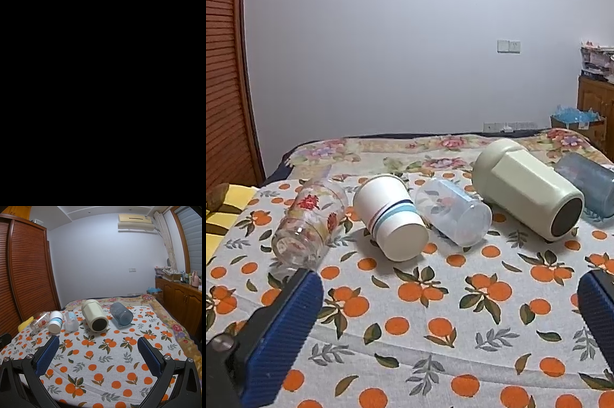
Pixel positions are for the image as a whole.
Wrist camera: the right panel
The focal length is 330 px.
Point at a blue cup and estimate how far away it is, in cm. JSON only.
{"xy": [594, 187], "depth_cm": 41.8}
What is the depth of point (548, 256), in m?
0.355
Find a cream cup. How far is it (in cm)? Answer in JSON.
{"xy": [529, 192], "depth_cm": 37.3}
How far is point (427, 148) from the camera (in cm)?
146.8
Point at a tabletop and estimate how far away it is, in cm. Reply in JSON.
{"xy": [455, 361], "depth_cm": 22.9}
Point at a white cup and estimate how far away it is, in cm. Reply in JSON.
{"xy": [393, 221], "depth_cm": 32.6}
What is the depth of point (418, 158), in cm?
136.3
